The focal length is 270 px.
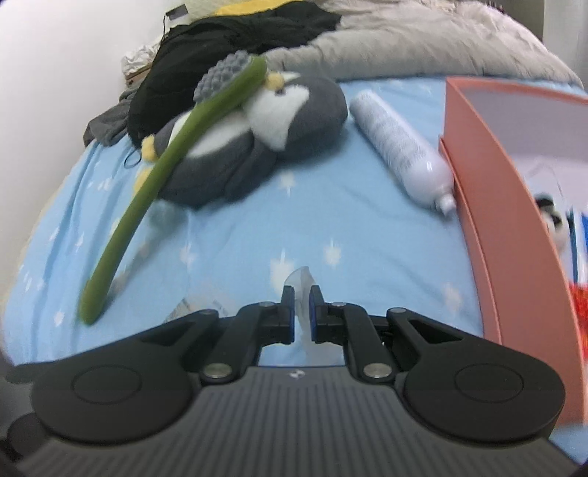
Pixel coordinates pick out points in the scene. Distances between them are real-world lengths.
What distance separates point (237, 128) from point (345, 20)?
63.8cm

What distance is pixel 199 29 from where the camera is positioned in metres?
0.499

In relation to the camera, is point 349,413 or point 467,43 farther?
point 467,43

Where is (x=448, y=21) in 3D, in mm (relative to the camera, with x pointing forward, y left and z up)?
(563, -464, 639)

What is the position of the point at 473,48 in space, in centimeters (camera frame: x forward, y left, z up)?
(40.4, -37.8, 38.8)

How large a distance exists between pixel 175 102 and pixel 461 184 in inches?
22.09

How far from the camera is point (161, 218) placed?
0.377 metres

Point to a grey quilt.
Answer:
(423, 44)

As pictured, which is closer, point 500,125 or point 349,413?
point 349,413

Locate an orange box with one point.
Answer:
(507, 220)

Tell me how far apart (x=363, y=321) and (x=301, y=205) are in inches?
10.10

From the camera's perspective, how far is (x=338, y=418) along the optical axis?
4.2cm

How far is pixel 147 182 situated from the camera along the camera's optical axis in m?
0.307

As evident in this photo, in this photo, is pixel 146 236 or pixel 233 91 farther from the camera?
pixel 146 236

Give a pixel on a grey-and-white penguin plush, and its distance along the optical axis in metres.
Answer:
(257, 136), 0.344 metres

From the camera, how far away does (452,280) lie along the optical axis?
23.0cm

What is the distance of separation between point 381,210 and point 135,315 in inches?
12.82

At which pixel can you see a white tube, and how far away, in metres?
(401, 147), 0.294 metres

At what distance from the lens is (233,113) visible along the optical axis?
340 millimetres

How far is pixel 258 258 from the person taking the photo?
0.978 ft

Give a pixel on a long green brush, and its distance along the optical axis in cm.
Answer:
[158,184], 31.0 cm

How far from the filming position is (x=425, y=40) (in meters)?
0.421
